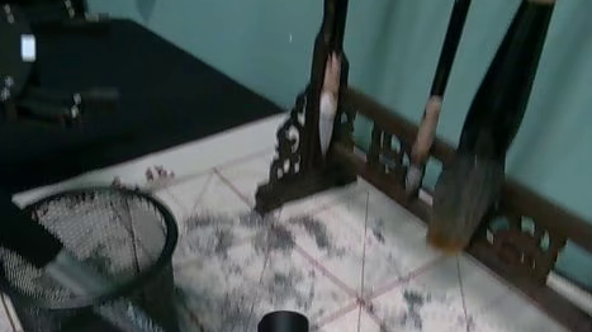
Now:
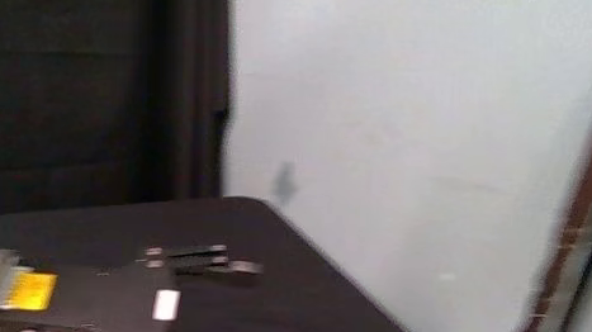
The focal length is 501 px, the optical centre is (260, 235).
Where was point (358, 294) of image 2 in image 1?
[224, 77]
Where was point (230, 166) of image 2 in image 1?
out of view
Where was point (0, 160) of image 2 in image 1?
out of view
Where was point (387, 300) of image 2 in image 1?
[250, 78]
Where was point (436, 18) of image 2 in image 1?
out of view
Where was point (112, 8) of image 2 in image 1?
out of view
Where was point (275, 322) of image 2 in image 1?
[150, 106]
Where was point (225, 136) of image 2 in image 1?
out of view
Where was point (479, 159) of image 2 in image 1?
out of view
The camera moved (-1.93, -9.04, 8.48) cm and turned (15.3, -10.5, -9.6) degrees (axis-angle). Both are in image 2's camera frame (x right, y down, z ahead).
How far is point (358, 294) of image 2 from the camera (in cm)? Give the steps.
Same point in image 1: (224, 77)
Lens distortion: small
Corrected for the turn = (224, 77) rotated by (-15.3, 10.5, 9.6) degrees = (331, 219)
Disparity in y = 219 - 294 = -75 px
Pixels from centre = 219 - 235 = -16 px
Depth = (focal length * move down - pixels from centre * move ahead) / disparity = (501 * (-9.04) - (-16) * 8.48) / (-75) = (-4529.04 - (-135.68)) / (-75) = -4393.36 / (-75) = 58.6 cm
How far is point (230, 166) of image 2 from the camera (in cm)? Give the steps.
Same point in image 1: out of view, so can't triangulate
Depth: about 103.2 cm
